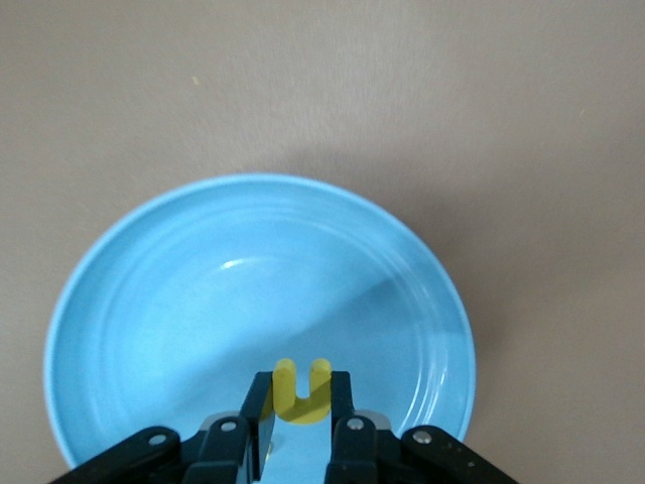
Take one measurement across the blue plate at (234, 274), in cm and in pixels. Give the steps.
Physical size ≈ 18.3 cm
Opposite edges: (50, 328), (459, 299)
Apparent size = √((459 - 50)² + (328 - 299)²) = 410 px
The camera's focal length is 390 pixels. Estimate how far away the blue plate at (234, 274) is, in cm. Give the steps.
Depth = focal length · physical size / apparent size = 390 · 18.3 / 410 = 17.4 cm
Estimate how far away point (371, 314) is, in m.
0.197
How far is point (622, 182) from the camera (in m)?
0.199
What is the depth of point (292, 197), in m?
0.180
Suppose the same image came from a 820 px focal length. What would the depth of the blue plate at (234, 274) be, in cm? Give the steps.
Depth = focal length · physical size / apparent size = 820 · 18.3 / 410 = 36.6 cm
